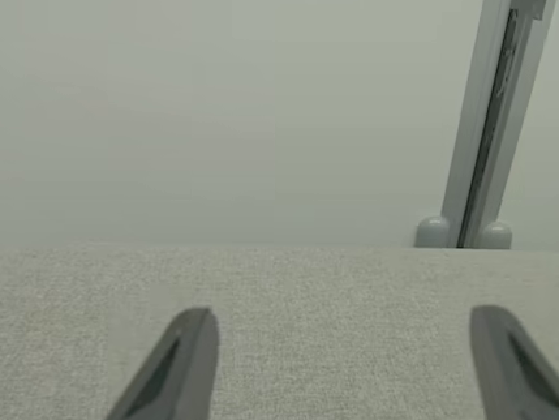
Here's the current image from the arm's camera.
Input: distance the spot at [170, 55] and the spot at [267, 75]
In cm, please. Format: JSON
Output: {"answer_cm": 9.7}
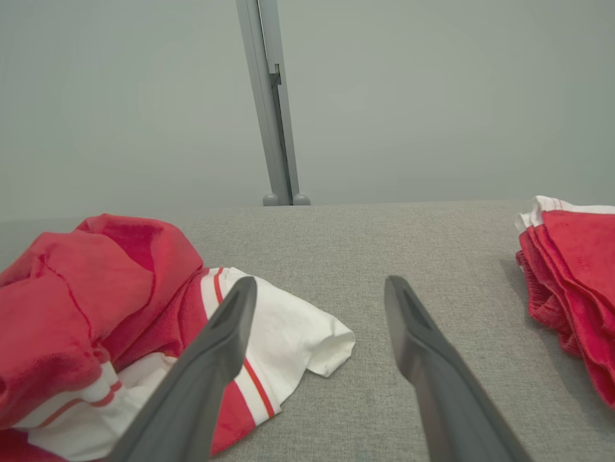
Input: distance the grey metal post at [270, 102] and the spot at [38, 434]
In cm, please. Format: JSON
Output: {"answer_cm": 64.9}
